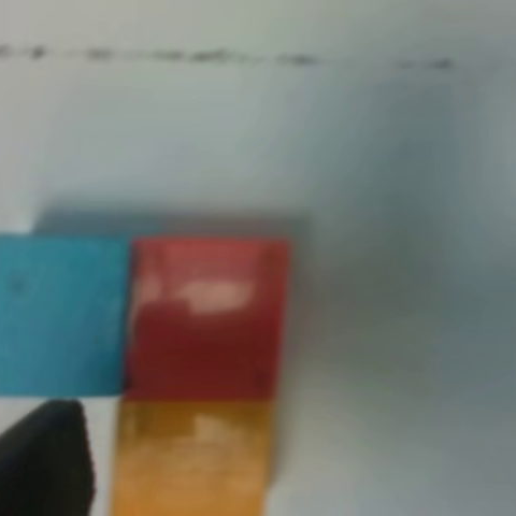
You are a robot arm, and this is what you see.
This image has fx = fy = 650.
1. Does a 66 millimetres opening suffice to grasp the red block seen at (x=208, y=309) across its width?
Yes.
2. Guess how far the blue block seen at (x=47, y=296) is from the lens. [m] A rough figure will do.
0.17 metres.
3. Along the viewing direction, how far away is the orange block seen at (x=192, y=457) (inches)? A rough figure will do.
7 inches.
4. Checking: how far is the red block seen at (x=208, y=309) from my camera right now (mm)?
181 millimetres.
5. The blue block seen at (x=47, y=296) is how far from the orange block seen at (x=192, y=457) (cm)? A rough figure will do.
6 centimetres.
